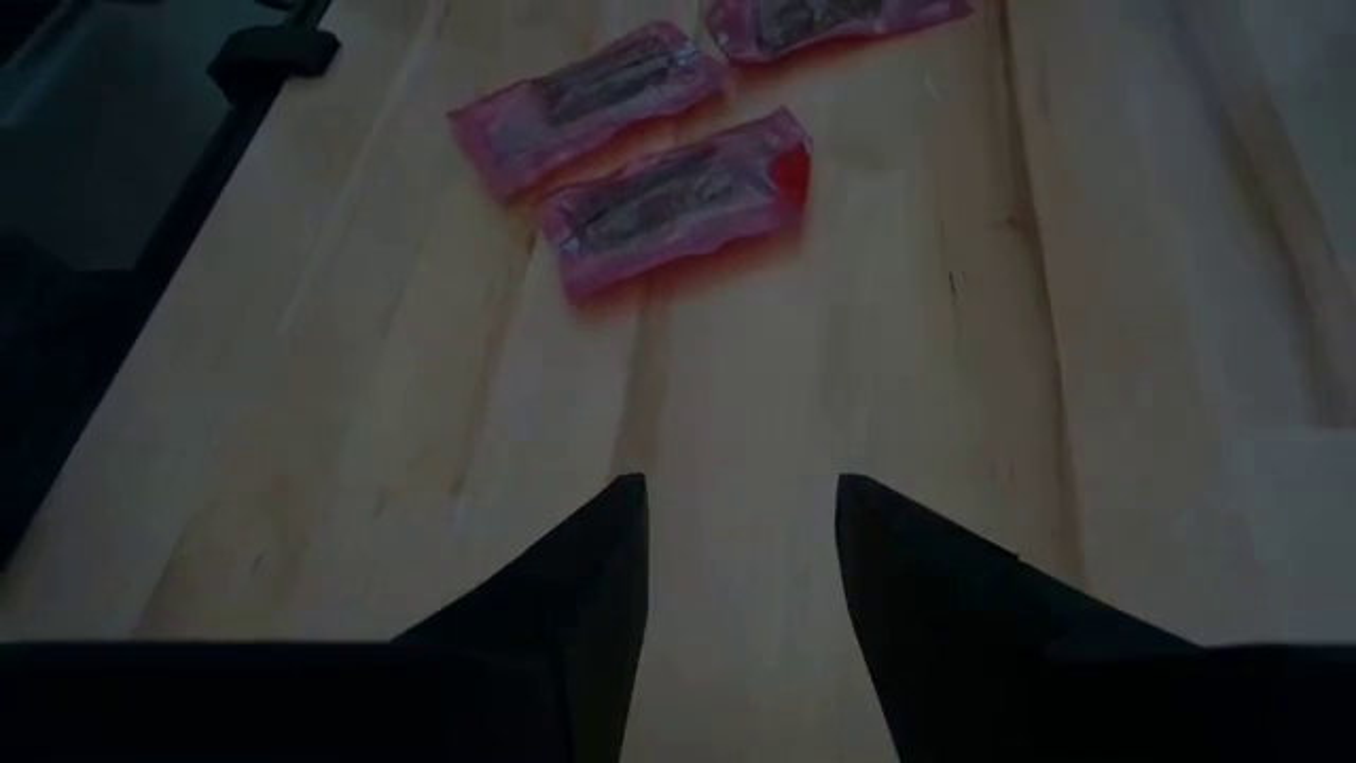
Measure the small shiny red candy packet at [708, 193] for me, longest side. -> Looks like 102 millimeters.
